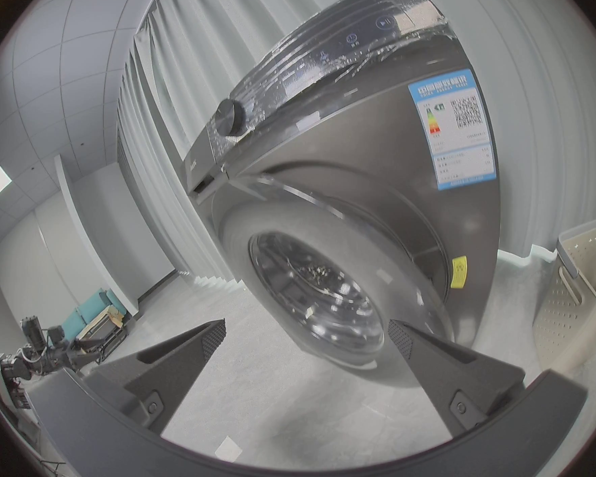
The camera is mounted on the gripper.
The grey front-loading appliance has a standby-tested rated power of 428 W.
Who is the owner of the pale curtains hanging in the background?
The photo cannot show that.

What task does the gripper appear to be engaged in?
Operating a washing machine

Is the camera closer to point 346,168 than to point 308,182? (Y/N)
Y

the depth at the small yellow sticker located at 459,271, in m? Answer in a sentence.
From where the picture was taken, the small yellow sticker located at 459,271 is about 0.181 m away.

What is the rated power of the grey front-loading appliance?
428 W

I want to know how far point 314,172 is from the camera. Use m. Answer in a sentence.
The distance between the lens and point 314,172 is 0.228 m.

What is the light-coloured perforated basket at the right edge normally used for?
It is normally used for holding and carrying items such as laundry.

